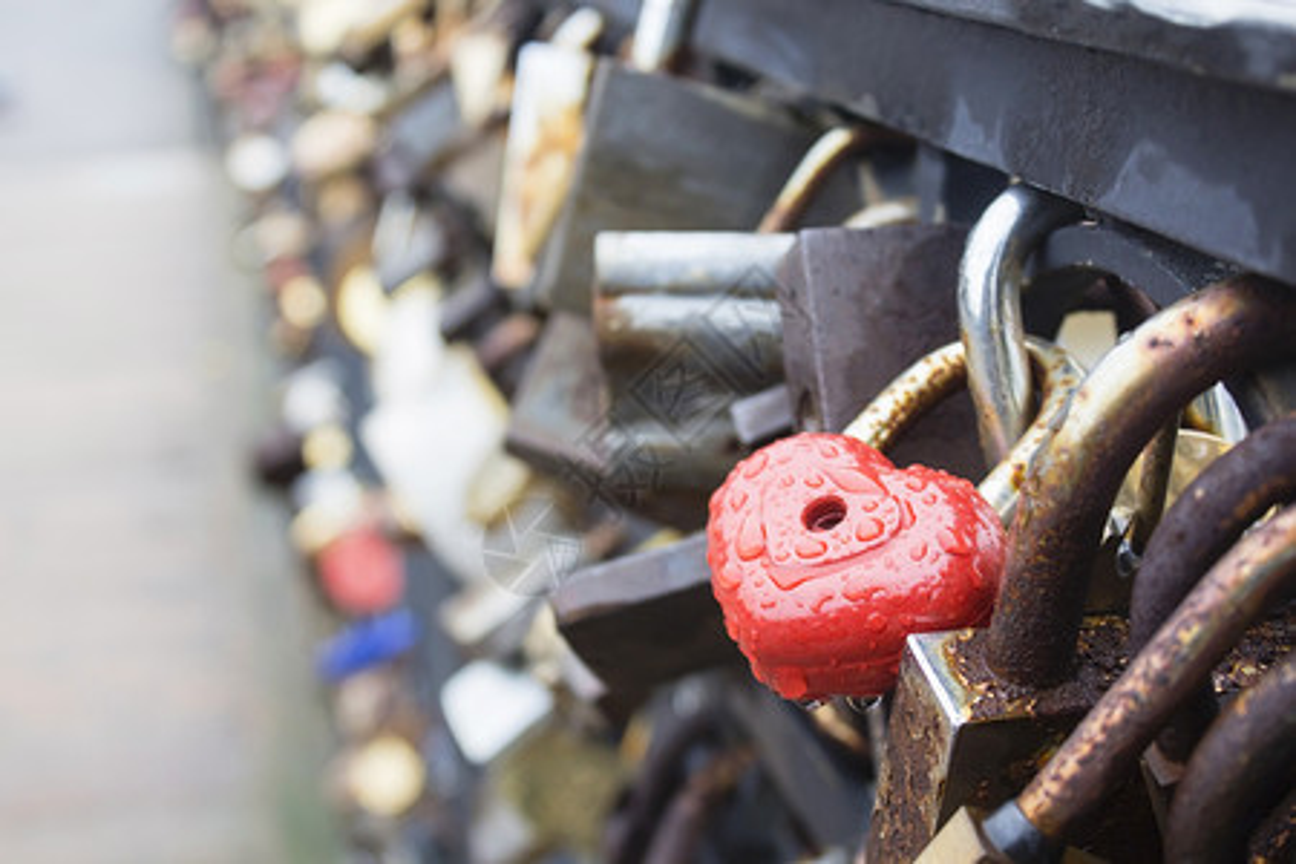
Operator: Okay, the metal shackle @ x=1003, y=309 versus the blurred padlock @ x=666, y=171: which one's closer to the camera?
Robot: the metal shackle
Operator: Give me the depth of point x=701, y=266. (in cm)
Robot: 39.1 cm
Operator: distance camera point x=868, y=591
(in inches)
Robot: 11.1 in
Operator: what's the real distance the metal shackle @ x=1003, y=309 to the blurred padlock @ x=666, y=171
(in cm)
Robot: 14.2 cm
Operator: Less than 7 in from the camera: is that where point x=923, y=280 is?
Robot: no
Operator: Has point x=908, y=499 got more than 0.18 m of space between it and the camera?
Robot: yes
